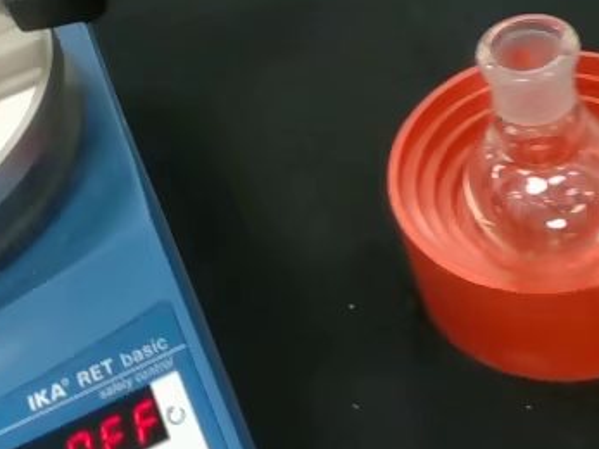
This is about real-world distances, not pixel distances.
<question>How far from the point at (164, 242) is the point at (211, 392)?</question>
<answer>54mm.</answer>
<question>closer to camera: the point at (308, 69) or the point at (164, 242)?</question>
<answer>The point at (164, 242).</answer>
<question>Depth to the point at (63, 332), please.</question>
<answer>312mm.</answer>
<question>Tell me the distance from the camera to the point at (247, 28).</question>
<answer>461mm.</answer>
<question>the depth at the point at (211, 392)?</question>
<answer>298mm.</answer>
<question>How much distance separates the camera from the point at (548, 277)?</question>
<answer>300mm.</answer>
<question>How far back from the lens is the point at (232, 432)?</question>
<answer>293mm.</answer>
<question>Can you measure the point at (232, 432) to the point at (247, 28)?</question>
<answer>221mm.</answer>
